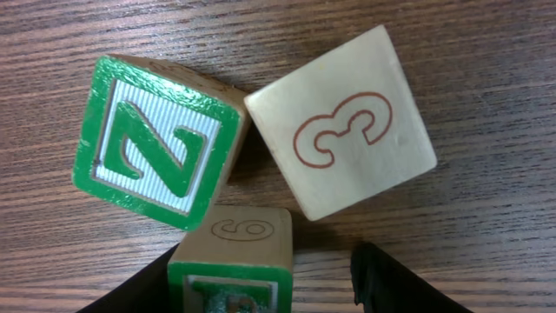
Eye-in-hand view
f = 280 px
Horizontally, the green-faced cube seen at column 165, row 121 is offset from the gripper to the left.
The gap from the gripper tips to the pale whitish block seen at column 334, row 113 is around 6.0 centimeters.
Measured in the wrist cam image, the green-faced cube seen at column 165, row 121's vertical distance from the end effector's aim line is 5.4 centimeters up.
